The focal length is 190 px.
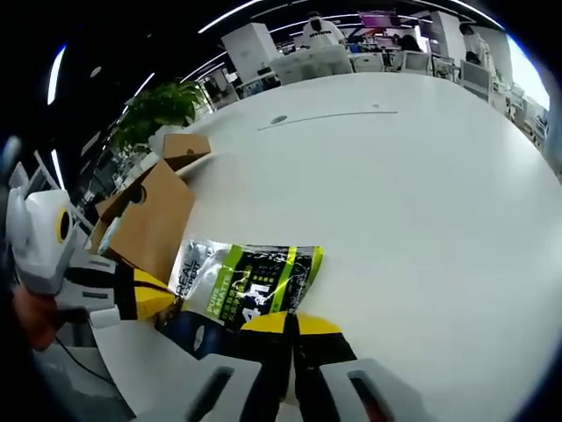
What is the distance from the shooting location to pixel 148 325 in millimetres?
151

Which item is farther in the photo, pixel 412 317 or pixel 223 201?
pixel 223 201

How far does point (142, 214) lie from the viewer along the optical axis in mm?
162

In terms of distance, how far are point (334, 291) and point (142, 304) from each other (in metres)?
0.161

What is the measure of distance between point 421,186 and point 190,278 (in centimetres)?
25.1

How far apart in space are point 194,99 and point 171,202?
0.491 meters

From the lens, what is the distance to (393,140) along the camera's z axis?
0.204 m

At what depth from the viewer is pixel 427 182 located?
0.147 m

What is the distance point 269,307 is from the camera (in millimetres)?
126

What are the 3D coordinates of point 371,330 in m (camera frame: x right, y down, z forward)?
(0.052, 0.066, 0.097)

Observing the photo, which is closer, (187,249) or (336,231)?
(336,231)

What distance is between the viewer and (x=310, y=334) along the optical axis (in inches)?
3.09

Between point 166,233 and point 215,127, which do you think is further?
point 215,127

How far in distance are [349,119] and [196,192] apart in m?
0.298

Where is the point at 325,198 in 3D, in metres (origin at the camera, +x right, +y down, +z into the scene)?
(0.035, -0.028, 0.179)

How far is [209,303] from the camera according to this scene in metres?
0.142

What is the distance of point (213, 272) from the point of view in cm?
16.1

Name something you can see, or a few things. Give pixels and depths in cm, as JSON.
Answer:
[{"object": "box", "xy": [149, 220], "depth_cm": 17.2}, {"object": "potted plant", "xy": [162, 105], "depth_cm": 41.2}, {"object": "pouch", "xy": [250, 277], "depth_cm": 14.5}, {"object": "table", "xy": [404, 193], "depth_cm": 15.0}]
